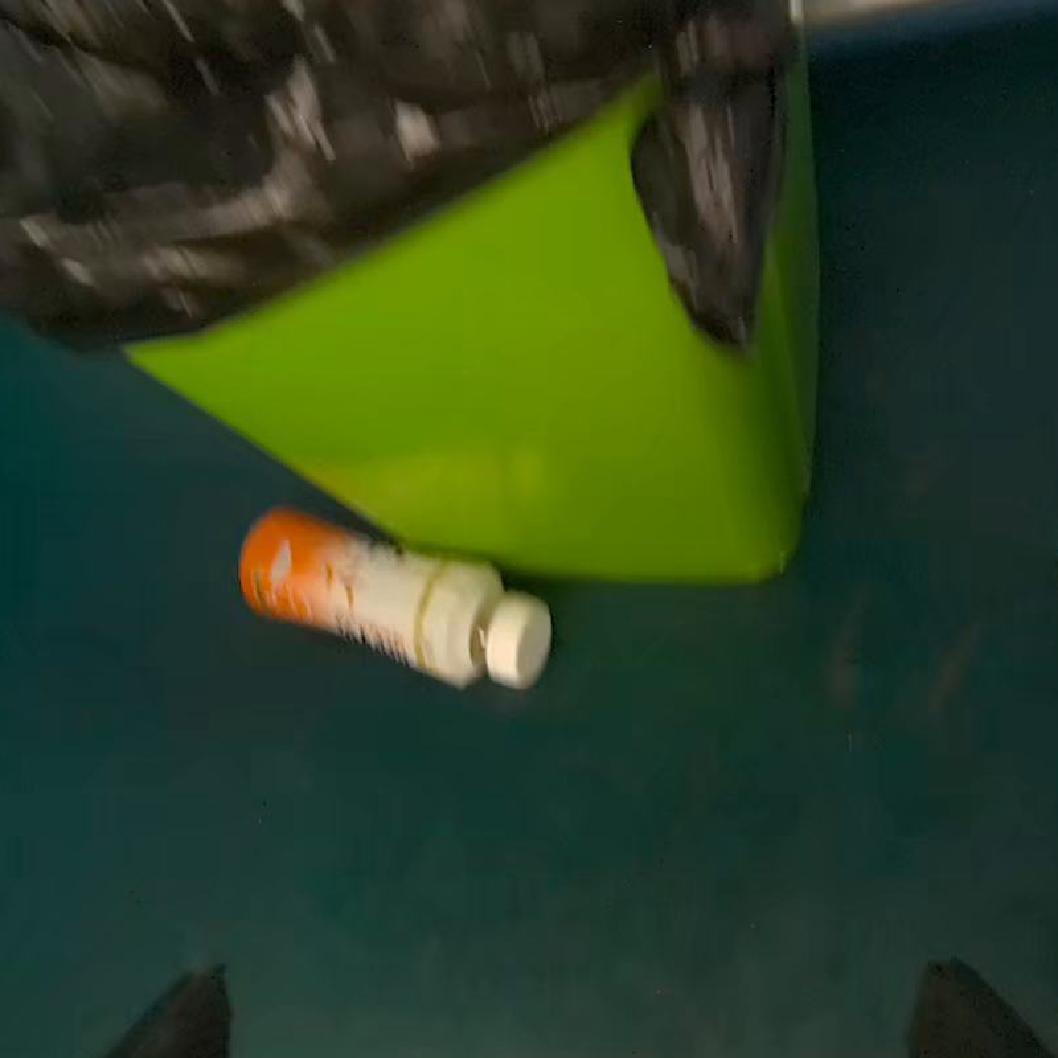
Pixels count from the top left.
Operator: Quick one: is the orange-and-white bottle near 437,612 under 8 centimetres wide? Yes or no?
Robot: Yes.
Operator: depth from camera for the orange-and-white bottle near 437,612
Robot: About 18.1 inches.
